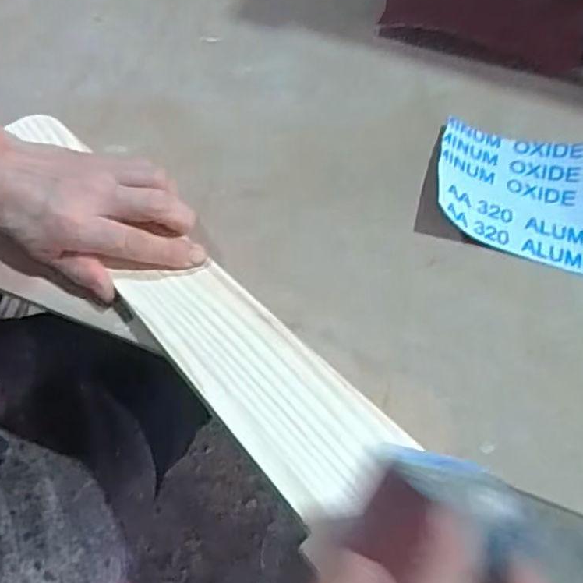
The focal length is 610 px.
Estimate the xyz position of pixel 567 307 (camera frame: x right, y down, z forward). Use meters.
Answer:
(0.165, 0.009, 0.372)

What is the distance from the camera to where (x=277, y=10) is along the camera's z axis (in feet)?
1.593

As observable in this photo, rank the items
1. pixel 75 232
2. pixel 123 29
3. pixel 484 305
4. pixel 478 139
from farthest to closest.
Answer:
pixel 123 29 > pixel 478 139 > pixel 484 305 > pixel 75 232

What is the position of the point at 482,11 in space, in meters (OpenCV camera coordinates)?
(0.150, -0.221, 0.479)

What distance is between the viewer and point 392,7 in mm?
484

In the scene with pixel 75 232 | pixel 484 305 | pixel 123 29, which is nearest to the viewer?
pixel 75 232

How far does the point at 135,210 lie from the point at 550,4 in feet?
1.248

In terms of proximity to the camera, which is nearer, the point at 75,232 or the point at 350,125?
the point at 75,232

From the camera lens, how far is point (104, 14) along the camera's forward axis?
1.558 ft

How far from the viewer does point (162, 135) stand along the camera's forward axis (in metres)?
0.412

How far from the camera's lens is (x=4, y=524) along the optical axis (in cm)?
40.8

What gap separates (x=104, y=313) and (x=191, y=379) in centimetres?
7.2

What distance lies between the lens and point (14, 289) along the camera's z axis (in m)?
0.348

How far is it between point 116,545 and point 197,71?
36.4 centimetres

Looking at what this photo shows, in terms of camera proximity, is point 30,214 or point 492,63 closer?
point 30,214

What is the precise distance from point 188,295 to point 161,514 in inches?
29.24

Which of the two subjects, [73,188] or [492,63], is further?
[492,63]

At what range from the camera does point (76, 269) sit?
338 millimetres

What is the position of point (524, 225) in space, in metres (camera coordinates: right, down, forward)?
(0.150, -0.043, 0.397)

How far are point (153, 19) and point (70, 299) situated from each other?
25.8 centimetres

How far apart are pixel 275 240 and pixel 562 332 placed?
0.583ft

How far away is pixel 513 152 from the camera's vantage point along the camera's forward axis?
1.395 feet

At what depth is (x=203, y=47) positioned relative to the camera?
1.511 ft
